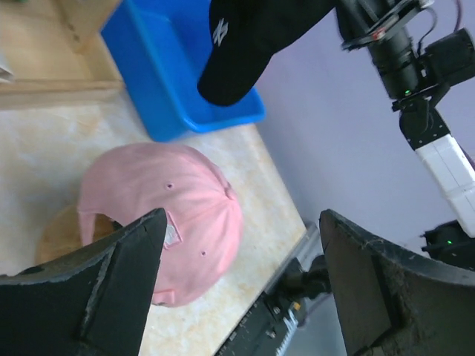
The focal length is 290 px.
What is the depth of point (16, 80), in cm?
36.6
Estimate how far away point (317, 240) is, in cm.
93.3
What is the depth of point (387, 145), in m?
0.801
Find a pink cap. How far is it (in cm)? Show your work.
Position in the image: (137, 178)
Endpoints: (96, 160), (226, 270)
Size in the image = √((226 − 96)² + (270 − 160)²) = 170 px
Physical size ≈ 16.6 cm
Distance from the camera = focal length × physical size ÷ size in the image = 290 × 16.6 ÷ 170 = 28.3 cm
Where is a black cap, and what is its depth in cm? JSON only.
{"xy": [249, 30], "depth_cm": 40.5}
